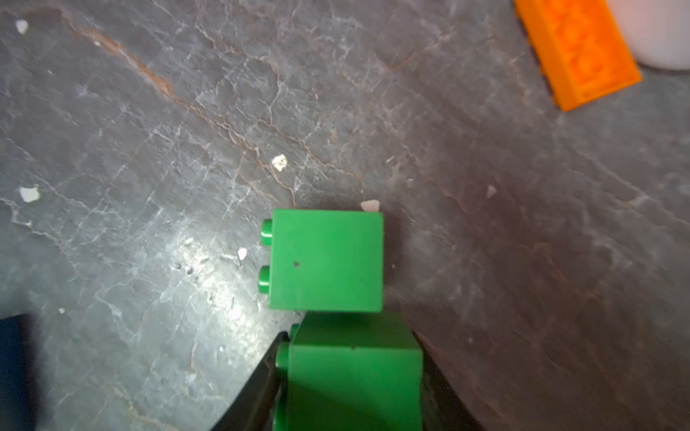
> Please report the distance between the lens and pixel (306, 412). Round it.
7 cm or so.
> I'd like the distance from the camera to pixel (330, 48). Round it.
Depth: 12 cm.
> Camera-to-pixel (267, 392) range? Round it.
Roughly 7 cm.
